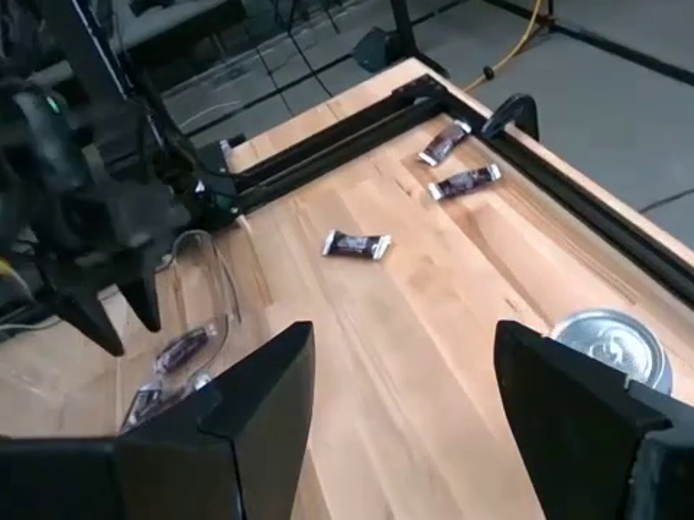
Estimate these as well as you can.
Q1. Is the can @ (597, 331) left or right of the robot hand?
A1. right

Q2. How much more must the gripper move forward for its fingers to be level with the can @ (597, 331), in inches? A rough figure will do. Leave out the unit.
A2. 5

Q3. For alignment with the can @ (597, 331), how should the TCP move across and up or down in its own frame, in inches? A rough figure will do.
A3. right: 4; down: 3

